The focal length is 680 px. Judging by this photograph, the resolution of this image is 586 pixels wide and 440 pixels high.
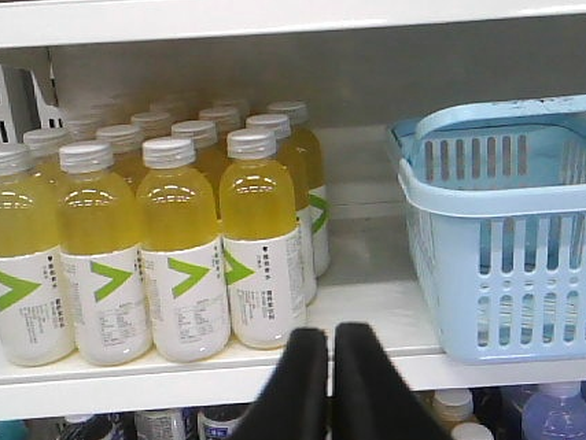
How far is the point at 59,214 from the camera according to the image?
551 mm

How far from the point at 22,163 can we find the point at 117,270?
117 millimetres

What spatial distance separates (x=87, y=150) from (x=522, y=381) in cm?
39.5

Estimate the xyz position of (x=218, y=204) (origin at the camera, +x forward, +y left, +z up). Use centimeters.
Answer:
(56.4, 6.1, 1.2)

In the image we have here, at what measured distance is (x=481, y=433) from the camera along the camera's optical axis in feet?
2.085

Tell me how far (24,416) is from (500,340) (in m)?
0.390

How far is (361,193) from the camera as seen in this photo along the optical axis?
2.879 feet

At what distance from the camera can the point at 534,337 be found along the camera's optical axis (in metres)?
0.518

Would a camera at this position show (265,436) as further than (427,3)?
No

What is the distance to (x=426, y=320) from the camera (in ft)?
2.008

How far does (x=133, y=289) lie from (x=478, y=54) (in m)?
0.512

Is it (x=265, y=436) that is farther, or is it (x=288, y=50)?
(x=288, y=50)

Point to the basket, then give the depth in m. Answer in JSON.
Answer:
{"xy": [542, 274], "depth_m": 0.494}

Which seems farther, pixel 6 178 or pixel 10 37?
pixel 6 178

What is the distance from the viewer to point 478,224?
478 millimetres

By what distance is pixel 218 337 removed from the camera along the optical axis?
57.6cm

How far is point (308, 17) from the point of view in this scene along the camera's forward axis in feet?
1.539

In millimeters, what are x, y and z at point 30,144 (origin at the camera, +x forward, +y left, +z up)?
(593, 223, 65)
